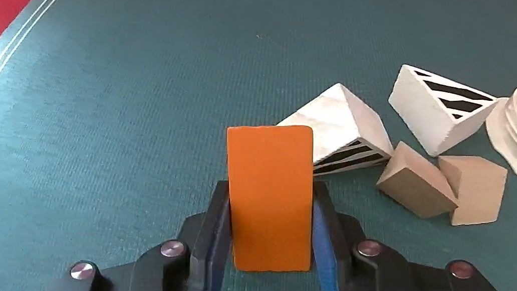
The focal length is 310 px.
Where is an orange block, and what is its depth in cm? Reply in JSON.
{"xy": [268, 158], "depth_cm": 10.4}
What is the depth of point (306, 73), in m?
0.182
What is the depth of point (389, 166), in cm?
12.6
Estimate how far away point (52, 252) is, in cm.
10.5
